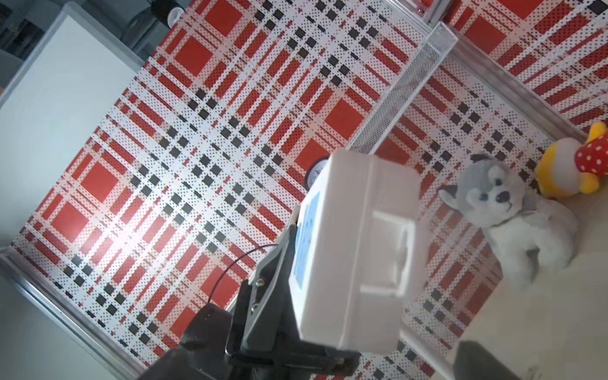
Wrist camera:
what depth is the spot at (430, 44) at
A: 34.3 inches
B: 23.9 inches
B: 23.9 inches
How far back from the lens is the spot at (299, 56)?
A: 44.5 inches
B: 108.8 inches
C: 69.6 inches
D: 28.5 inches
D: 28.5 inches
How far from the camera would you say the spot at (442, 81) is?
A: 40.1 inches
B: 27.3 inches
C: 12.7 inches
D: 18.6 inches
B: 27.3 inches
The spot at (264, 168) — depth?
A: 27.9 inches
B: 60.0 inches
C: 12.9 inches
A: 27.9 inches
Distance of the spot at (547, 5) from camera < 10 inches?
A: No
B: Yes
A: No
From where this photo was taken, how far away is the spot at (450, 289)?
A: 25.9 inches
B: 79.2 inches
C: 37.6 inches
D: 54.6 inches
A: 25.9 inches
